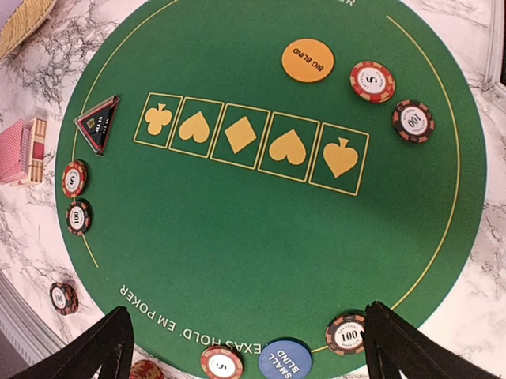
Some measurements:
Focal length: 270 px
To point my fingers straight at the blue disc, up or down in my image?
down
Find the left/right offset of the blue disc relative to the tips of the gripper.
right 3.5 cm
how far do the fingers have to go forward to get to the blue disc
roughly 5.9 cm
